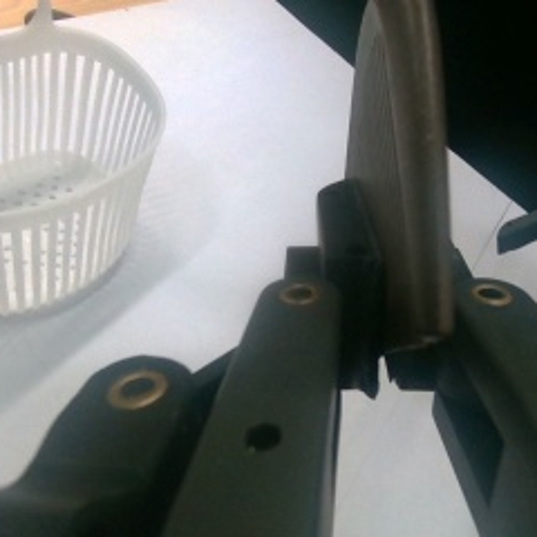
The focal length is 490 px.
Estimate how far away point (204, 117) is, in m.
0.400
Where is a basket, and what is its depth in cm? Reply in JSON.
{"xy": [14, 117], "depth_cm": 25.9}
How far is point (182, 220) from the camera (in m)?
0.331
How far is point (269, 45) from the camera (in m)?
0.507
